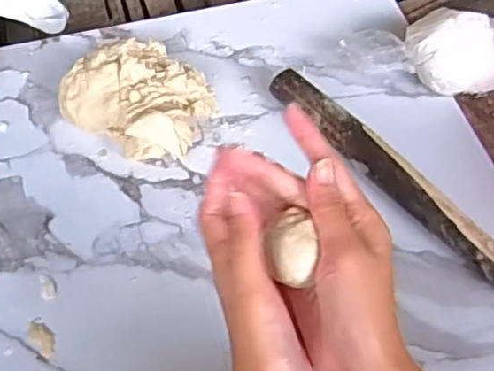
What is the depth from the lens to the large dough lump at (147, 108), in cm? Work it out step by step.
Edge pixels: (77, 59), (200, 140)
Physical span across the line of sight ≈ 15.4 cm
Apparent span = √((200 - 77)² + (140 - 59)²) = 147 px
Focal length ≈ 630 px
Distance from the camera = focal length · physical span / apparent span = 630 · 15.4 / 147 = 66.0 cm
